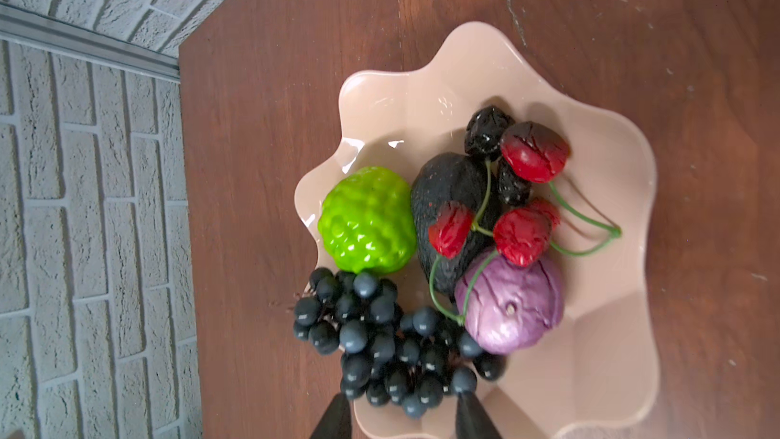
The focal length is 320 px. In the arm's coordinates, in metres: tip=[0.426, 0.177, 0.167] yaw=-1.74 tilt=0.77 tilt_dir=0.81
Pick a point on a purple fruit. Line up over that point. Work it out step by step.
Purple fruit: at (514, 305)
Spot straight below the gripper: (512, 321)
Gap right in the image: about 0.001 m
Gap up in the image: about 0.007 m
Image right, in the arm's axes = (cos(yaw), sin(yaw)) = (cos(-1.74), sin(-1.74)) = (-0.168, -0.986)
Image up, in the arm's axes = (-sin(yaw), cos(yaw)) = (0.986, -0.168)
Move = gap right * image right + gap up * image up = 0.001 * (-0.168, -0.986) + 0.007 * (0.986, -0.168) = (0.007, -0.002) m
New position = tip + move = (0.426, 0.177) + (0.007, -0.002) = (0.433, 0.175) m
Distance to move = sqrt(0.007^2 + (-0.002)^2) = 0.007 m
Lined up before moving (within 0.02 m)? 0.007 < 0.02, so yes
